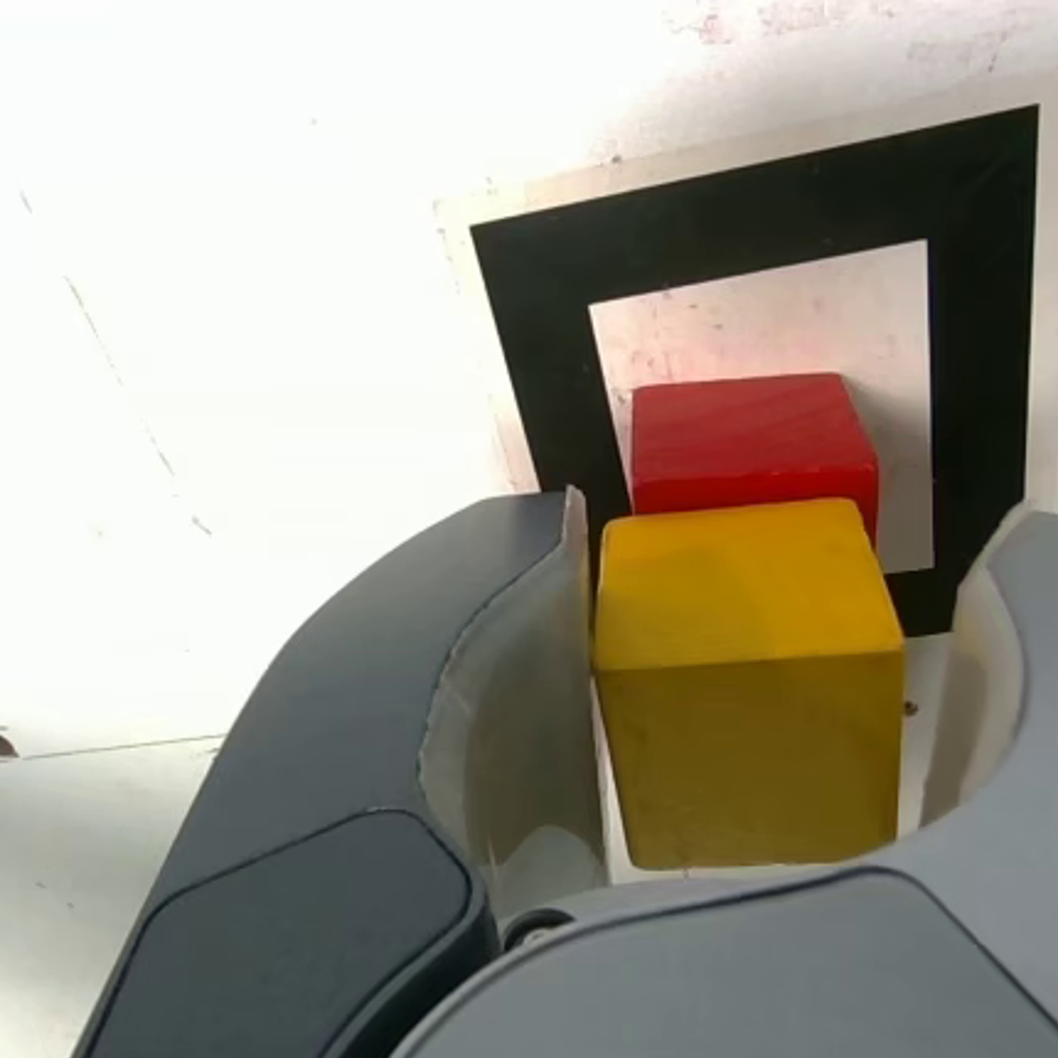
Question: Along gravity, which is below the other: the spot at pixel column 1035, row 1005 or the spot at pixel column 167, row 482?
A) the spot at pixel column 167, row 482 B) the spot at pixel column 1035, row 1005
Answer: A) the spot at pixel column 167, row 482

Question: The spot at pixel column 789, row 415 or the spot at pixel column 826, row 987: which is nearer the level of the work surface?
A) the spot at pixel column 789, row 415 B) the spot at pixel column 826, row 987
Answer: A) the spot at pixel column 789, row 415

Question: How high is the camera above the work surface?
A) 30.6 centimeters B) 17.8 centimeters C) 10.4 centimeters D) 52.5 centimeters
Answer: B) 17.8 centimeters

